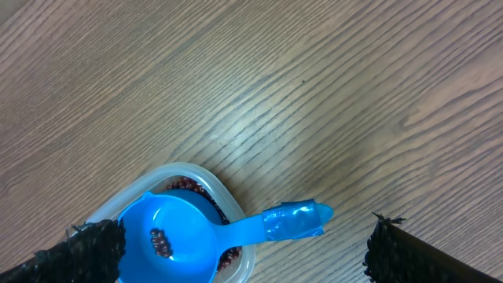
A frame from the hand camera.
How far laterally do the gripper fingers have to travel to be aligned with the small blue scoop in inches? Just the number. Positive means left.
2.6

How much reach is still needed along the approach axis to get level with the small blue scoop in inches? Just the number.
4.5

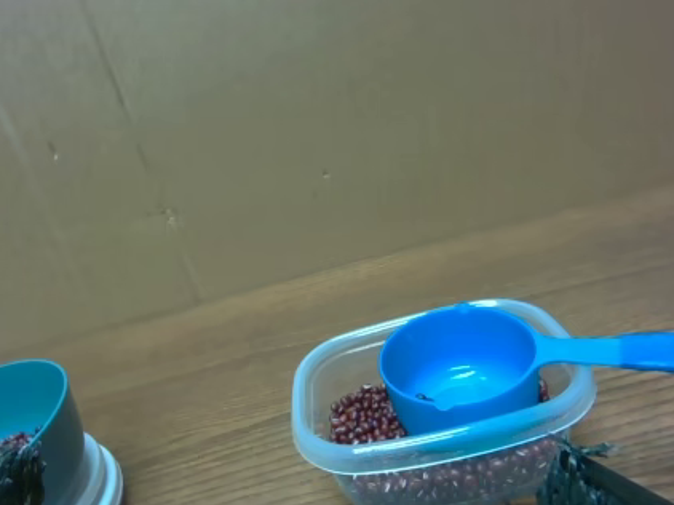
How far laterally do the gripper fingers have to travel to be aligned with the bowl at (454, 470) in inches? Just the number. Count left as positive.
-3.1

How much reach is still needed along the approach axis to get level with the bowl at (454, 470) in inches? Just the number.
4.9

